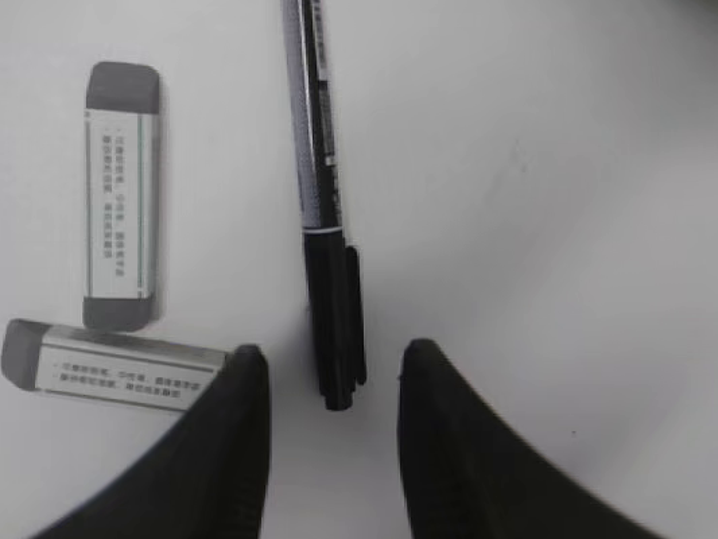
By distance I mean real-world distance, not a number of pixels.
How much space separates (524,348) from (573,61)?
0.08 meters

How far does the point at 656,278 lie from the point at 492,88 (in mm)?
73

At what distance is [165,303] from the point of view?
0.571 ft

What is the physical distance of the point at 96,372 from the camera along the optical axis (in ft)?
0.54

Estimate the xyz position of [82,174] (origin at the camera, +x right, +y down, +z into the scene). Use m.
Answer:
(-0.069, -0.024, 0.164)

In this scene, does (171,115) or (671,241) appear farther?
(671,241)

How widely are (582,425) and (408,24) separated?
12.5 centimetres

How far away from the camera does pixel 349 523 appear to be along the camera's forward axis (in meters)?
0.20

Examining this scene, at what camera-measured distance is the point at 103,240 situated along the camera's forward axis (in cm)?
15.9

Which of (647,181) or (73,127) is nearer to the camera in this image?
(73,127)

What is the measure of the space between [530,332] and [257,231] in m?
0.08

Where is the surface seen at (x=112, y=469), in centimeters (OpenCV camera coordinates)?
(-6.7, 5.4, 18.1)

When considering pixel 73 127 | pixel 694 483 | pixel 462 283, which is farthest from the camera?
pixel 694 483

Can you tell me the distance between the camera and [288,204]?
173 millimetres

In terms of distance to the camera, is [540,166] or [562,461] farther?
[562,461]

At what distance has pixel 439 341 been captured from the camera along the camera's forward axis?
0.19 meters

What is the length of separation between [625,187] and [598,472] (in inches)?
3.37

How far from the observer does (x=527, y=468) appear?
0.264 feet

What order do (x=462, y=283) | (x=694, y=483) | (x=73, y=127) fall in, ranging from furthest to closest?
(x=694, y=483)
(x=462, y=283)
(x=73, y=127)

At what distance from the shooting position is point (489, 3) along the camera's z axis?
170 mm

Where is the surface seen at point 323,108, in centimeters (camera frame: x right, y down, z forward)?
(-0.9, -4.0, 16.2)

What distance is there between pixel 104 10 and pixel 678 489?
8.35 inches

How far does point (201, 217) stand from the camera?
17.1 centimetres
